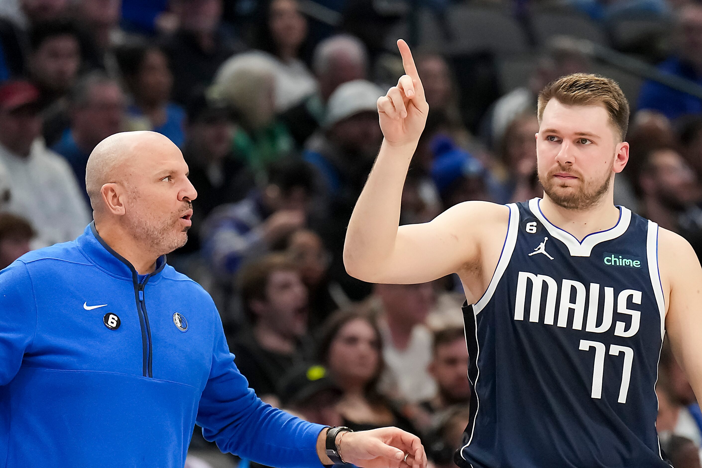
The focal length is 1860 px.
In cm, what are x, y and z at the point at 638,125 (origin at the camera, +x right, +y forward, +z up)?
(258, 1670, 97)

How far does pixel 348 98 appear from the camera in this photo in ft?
50.1

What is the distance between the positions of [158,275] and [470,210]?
1.05 m

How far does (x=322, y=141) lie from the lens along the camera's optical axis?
50.2 feet

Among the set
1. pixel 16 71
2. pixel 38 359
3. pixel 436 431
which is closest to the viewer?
pixel 38 359

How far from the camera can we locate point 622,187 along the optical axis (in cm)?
1568

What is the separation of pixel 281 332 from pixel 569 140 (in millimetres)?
6054

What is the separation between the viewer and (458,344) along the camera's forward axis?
1169 cm

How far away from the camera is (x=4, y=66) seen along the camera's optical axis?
13469mm

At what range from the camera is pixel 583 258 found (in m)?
6.02

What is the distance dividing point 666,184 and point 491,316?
9.36 meters

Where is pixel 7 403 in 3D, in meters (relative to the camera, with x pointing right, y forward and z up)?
(-1.01, 5.46, -0.50)

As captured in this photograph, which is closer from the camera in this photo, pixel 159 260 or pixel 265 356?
pixel 159 260

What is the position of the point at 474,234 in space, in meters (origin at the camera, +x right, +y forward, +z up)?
(0.40, 6.05, 0.00)

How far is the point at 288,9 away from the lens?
17.1m

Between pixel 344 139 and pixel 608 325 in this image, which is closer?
pixel 608 325

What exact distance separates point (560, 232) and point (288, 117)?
1020 cm

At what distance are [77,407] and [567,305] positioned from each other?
5.14ft

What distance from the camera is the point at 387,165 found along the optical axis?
18.1ft

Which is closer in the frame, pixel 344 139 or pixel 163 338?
pixel 163 338

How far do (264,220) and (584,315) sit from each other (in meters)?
7.83

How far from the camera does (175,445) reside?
5.84 metres

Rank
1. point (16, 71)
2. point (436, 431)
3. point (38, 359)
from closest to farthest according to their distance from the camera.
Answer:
1. point (38, 359)
2. point (436, 431)
3. point (16, 71)
